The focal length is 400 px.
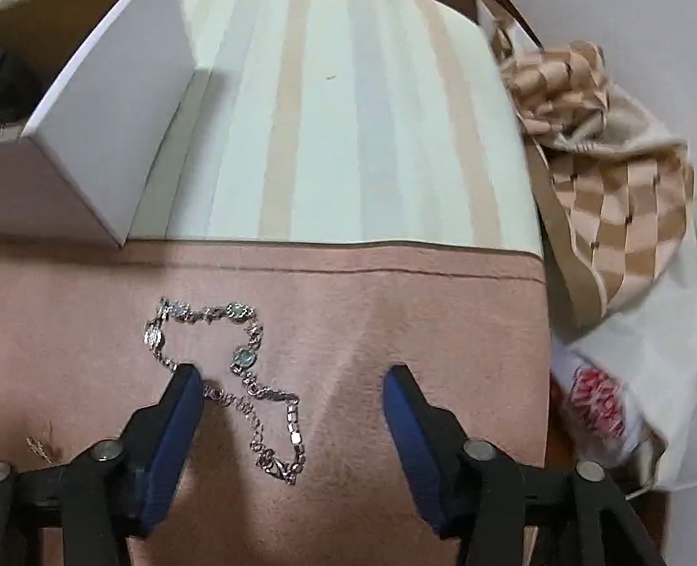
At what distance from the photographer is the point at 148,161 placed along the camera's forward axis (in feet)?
0.490

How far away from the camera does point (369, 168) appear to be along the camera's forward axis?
15.9 cm

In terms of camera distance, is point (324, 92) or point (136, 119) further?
point (324, 92)

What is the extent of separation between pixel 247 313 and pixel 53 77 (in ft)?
0.668

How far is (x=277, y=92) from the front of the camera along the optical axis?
0.175 metres

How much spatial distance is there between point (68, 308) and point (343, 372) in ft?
0.352

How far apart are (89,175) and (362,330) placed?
10.6 centimetres

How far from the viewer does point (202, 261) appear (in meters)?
0.138

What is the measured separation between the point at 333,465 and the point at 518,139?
167mm

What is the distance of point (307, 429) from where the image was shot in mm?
119

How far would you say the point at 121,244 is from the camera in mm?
136

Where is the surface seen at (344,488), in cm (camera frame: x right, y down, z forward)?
(0.1, 6.4, 11.3)

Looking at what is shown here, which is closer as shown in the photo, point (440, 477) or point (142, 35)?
point (440, 477)

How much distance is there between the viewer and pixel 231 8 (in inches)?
8.19

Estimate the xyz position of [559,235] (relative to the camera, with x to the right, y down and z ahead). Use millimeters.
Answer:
(262, -55, 438)

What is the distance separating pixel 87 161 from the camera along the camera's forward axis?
10.5cm

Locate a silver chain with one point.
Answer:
(239, 367)

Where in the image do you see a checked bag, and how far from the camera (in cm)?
(609,168), 47.8 cm
